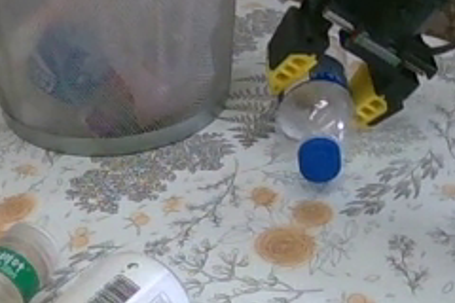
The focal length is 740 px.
(1) If the small blue-capped bottle at column 317, row 106 were pushed sideways toward the image's middle, would it go right or left?
Solution: left
(2) Which way should the small blue-capped bottle at column 317, row 106 slide to get farther from the centre of the photo, left or right?
Solution: right
